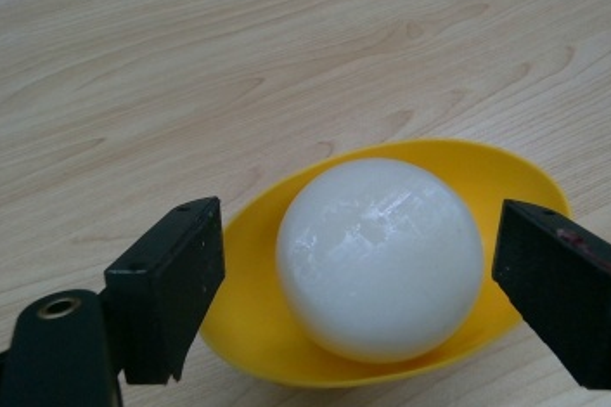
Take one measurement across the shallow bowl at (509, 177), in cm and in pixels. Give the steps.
Real size: about 7.6 cm
Opposite edges: (361, 150), (406, 374)
Size in the image = sqrt((406 - 361)^2 + (374 - 150)^2) = 228 px
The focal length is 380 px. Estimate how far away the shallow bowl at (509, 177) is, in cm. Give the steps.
Depth = focal length * real size / size in the image = 380 * 7.6 / 228 = 12.7 cm
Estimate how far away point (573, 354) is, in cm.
7.1
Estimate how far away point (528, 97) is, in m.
0.218
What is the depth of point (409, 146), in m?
0.139
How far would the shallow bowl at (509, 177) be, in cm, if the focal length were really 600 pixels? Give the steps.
Depth = focal length * real size / size in the image = 600 * 7.6 / 228 = 20.0 cm
